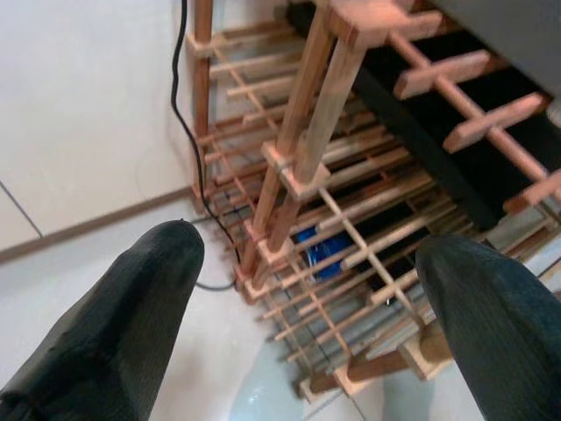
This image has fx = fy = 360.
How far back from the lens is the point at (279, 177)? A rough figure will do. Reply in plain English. About 431 mm.
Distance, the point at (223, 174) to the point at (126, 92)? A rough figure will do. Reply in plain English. They're about 246 mm apart.
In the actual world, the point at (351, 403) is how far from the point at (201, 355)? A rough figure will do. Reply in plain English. Straight line: 311 mm.
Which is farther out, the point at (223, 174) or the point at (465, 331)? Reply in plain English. I'd go with the point at (223, 174).
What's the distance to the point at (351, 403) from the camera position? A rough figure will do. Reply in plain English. Maybe 708 mm.
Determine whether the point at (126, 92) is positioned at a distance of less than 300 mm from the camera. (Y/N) N
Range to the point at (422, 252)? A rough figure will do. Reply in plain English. The camera is 99 mm from the point at (422, 252).
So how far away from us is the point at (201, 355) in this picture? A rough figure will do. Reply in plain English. Roughly 696 mm.
